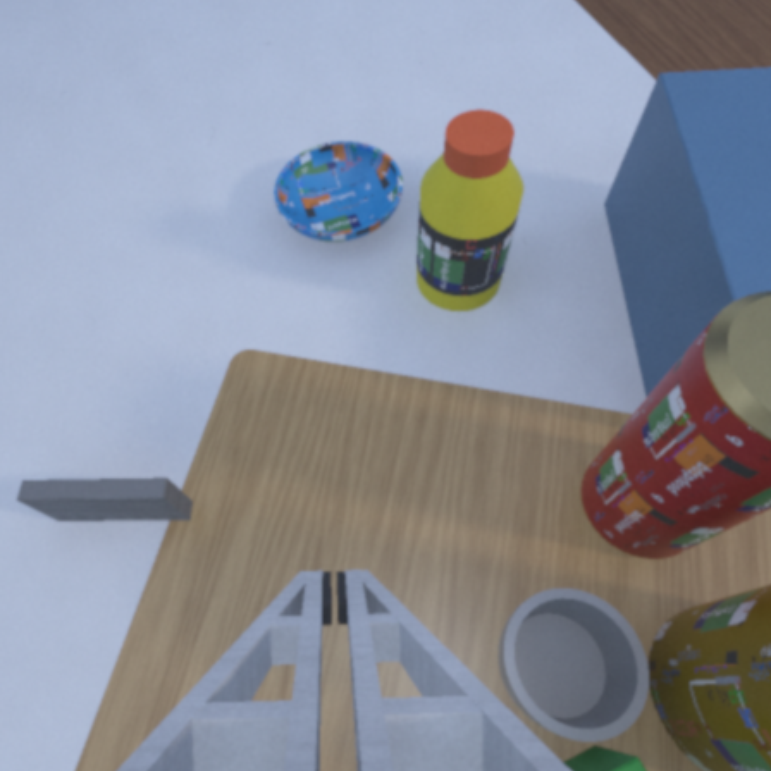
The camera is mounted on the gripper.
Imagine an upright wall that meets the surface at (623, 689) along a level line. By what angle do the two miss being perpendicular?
87°
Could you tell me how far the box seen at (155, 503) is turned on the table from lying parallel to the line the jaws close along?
2°
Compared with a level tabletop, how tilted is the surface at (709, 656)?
90°
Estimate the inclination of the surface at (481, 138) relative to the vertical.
90°
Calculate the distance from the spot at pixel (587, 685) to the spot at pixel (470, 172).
22cm
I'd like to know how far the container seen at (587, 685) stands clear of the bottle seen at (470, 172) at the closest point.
16cm
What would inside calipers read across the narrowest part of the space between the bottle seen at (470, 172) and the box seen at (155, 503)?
17cm
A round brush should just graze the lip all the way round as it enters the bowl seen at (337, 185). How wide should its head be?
8cm
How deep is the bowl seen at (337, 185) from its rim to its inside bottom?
2cm
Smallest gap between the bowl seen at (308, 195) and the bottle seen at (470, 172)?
3cm
